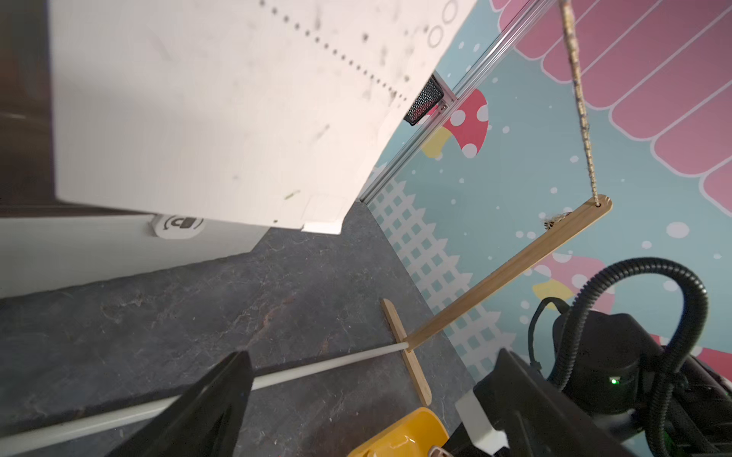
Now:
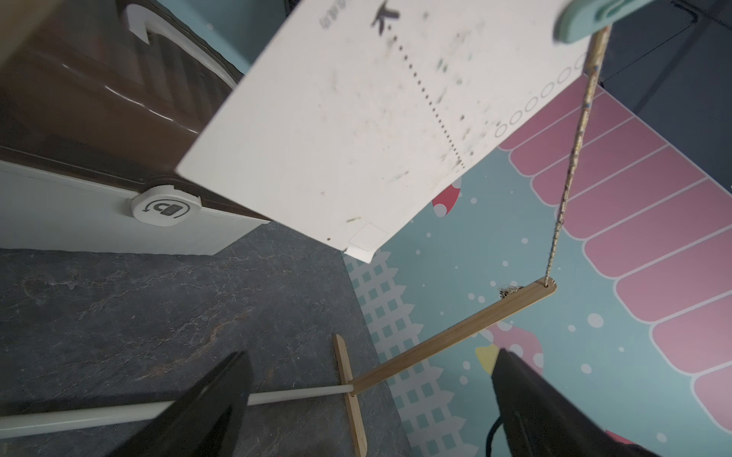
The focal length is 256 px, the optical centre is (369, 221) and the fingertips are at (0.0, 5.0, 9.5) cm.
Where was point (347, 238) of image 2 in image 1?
[297, 215]
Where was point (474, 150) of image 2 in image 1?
[409, 73]
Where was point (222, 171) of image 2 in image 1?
[109, 186]
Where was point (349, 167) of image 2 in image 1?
[247, 144]
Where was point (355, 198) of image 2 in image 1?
[277, 175]
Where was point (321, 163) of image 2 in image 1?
[210, 150]
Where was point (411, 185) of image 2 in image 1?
[342, 139]
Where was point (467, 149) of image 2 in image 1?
[397, 74]
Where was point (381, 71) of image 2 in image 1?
[215, 16]
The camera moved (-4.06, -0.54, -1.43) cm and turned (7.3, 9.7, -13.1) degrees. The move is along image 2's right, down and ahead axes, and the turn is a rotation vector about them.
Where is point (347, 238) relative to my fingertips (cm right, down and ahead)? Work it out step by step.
Match in image 1: (297, 215)
Lens distortion: small
Corrected for the turn = (297, 215) rotated by (-7.3, -9.7, 13.1) degrees = (247, 226)
Parallax in x = 247 − 347 = -100 px
Pixels from centre = 247 − 369 = -122 px
Depth = (focal length × move right − pixels from centre × move ahead) ÷ parallax = (256 × (-4.06) − (-122) × (-1.43)) ÷ (-100) = (-1039.36 − 174.46) ÷ (-100) = -1213.82 ÷ (-100) = 12.1 cm
Right of the camera = (x − centre x) × depth ÷ focal length = (347 − 369) × 12.1 ÷ 256 = -1.0 cm
Down from the camera = (y − centre y) × depth ÷ focal length = (238 − 221) × 12.1 ÷ 256 = 0.8 cm
From the fingertips = (right, down, depth) − fingertips = (-1.0, 0.8, 12.1) − (0.0, 5.0, 9.5) = (-1.0, -4.2, 2.6) cm
Between the fingers? no
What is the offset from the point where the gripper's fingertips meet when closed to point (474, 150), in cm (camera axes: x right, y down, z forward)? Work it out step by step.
Match in image 1: (409, 73)
Lens distortion: small
Corrected for the turn = (409, 73) rotated by (-7.3, -9.7, 13.1) degrees = (391, 123)
Parallax in x = 391 − 474 = -83 px
Pixels from centre = 391 − 369 = 22 px
Depth = (focal length × move right − pixels from centre × move ahead) ÷ parallax = (256 × (-4.06) − 22 × (-1.43)) ÷ (-83) = (-1039.36 − (-31.46)) ÷ (-83) = -1007.9 ÷ (-83) = 12.1 cm
Right of the camera ≈ 5.0 cm
Down from the camera ≈ -3.2 cm
From the fingertips = (right, down, depth) − fingertips = (5.0, -3.2, 12.1) − (0.0, 5.0, 9.5) = (5.0, -8.2, 2.6) cm
Between the fingers? no
